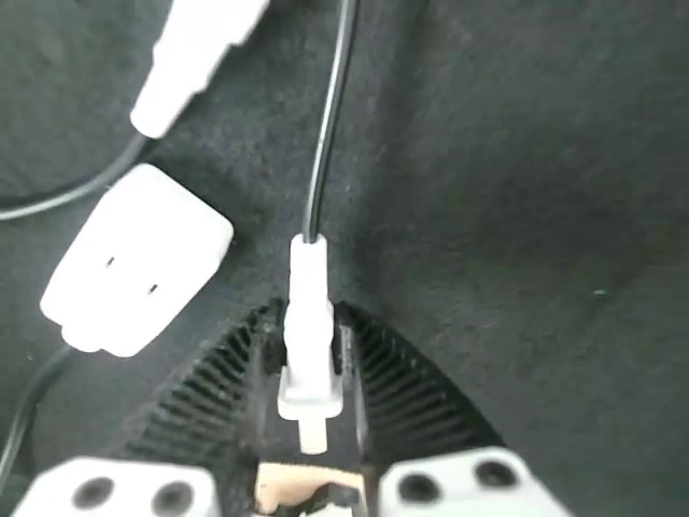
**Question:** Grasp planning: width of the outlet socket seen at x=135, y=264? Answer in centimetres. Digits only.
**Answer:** 3.0

